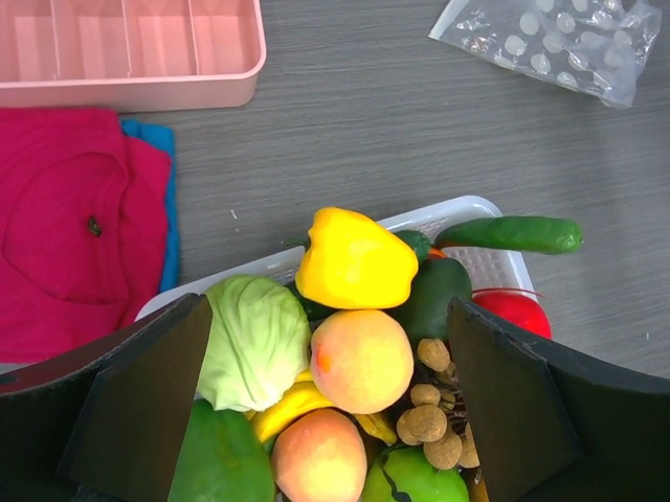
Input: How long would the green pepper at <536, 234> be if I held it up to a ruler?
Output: 12.0 centimetres.
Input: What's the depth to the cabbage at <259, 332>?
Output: 27.5 centimetres.
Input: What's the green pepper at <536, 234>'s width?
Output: 2.9 centimetres.
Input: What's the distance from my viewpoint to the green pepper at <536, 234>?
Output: 34.2 centimetres.
